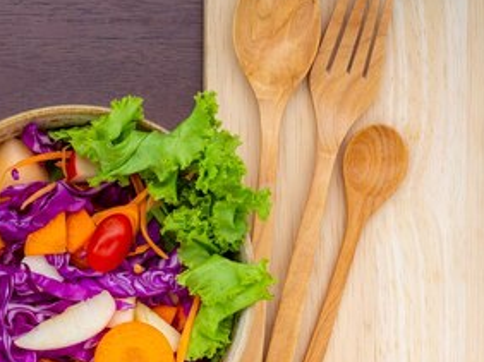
Q: What distance is there between the curly lettuce seen at <189, 205> and the wooden spoon seen at <364, 201>? A rough figure will do.
A: 12 cm
Q: What's the z-distance of the curly lettuce from the camera? A rough figure will do.
A: 64 cm
Q: Depth estimate for the wooden spoon seen at <364, 201>, please. A rough figure will do.
A: 71 cm
